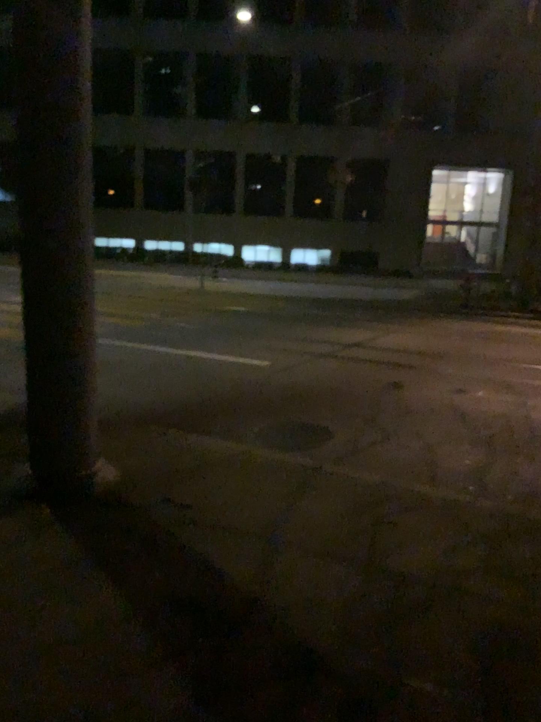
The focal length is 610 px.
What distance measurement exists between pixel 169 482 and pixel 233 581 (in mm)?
1279

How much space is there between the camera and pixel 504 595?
2.52m

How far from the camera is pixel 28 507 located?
3.37 meters

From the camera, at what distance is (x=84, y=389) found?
3.58 metres

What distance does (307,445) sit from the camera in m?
4.70

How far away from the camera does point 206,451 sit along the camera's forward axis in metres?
4.41

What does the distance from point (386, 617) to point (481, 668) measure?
1.27 ft

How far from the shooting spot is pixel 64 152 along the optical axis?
3230 mm

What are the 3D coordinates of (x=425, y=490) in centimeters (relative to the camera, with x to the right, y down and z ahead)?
(100, 88, 389)

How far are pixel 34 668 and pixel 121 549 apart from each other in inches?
32.3

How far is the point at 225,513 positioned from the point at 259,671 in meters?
1.25

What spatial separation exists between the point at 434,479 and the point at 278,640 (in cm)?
224

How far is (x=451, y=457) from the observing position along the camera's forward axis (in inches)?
187

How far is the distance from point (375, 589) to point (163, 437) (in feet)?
8.30

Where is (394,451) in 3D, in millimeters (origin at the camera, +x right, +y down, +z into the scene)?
(980, 768, 4754)

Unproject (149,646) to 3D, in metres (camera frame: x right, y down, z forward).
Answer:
(-0.43, 1.04, 2.17)

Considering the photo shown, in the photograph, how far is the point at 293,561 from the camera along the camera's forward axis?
9.06 ft

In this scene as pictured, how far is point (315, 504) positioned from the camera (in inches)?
137
